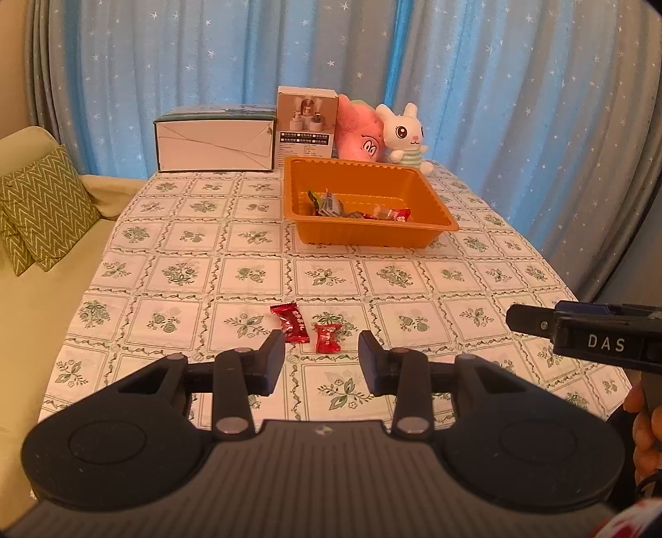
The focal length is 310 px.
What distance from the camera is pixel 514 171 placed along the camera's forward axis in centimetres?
89.9

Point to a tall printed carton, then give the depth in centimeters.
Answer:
[306, 122], 63.8 centimeters

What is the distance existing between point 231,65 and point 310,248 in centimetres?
74.7

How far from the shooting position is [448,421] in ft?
0.848

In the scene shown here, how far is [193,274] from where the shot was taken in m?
0.395

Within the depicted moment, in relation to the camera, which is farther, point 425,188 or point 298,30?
point 298,30

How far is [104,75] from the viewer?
822 mm

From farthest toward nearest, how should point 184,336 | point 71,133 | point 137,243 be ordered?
point 71,133
point 137,243
point 184,336

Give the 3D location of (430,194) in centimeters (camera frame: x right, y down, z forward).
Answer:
(19.4, -12.1, 53.0)

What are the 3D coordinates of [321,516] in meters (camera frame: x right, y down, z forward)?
(0.000, 0.041, 0.037)

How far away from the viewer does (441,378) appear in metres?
0.090

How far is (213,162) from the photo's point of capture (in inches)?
25.19

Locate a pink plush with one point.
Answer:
(358, 137)

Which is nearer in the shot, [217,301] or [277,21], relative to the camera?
[217,301]

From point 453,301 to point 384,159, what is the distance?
468 mm

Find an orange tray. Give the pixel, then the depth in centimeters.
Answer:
(372, 236), 47.0 centimeters

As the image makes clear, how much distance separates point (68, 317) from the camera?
2.154ft

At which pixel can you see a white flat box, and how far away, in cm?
(215, 141), 61.3 cm

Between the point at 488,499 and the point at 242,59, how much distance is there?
1077 millimetres

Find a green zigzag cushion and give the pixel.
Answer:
(41, 211)

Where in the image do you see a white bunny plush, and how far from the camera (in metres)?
(404, 137), 0.661 metres

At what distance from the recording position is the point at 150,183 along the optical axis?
0.583 m

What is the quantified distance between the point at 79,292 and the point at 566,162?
69.26 inches
